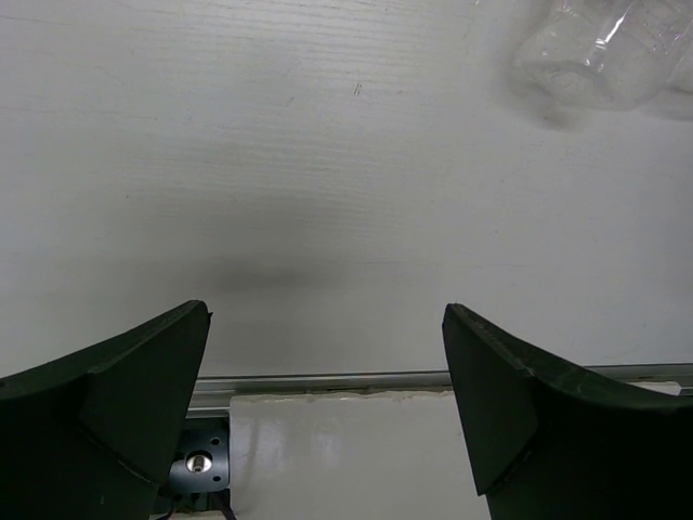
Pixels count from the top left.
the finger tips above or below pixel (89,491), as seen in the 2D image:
above
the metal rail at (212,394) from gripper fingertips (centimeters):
20.4
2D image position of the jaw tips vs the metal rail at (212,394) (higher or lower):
higher
